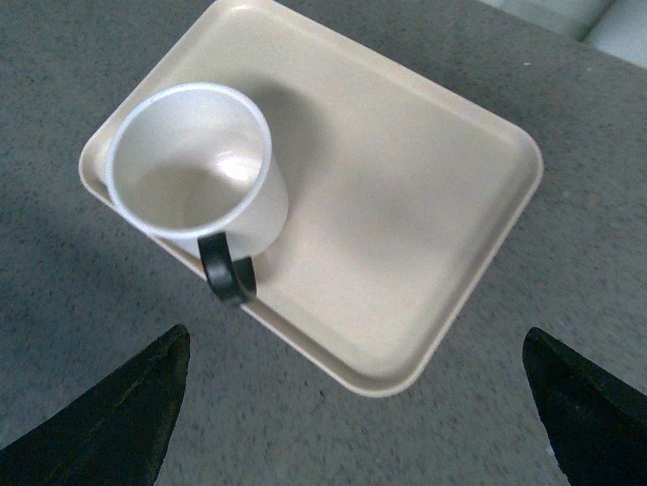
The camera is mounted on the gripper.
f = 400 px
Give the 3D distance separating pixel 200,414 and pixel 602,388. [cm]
24.2 centimetres
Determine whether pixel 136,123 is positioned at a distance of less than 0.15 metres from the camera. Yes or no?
no
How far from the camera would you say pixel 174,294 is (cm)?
28.5 centimetres
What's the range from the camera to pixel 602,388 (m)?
0.076 metres
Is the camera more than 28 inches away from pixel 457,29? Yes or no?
no
